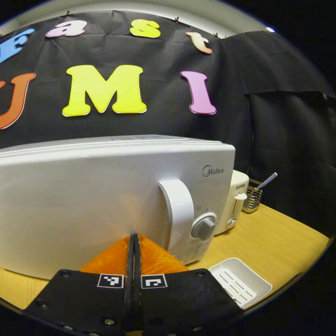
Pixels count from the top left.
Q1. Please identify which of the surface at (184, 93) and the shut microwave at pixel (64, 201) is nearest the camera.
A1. the shut microwave at pixel (64, 201)

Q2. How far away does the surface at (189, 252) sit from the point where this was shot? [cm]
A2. ~18.9 cm

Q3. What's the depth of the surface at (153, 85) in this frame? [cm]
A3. ~56.6 cm

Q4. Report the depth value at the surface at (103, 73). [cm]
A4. ~45.4 cm

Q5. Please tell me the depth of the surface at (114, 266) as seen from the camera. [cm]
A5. ~7.6 cm

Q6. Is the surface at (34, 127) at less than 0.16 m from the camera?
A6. nope

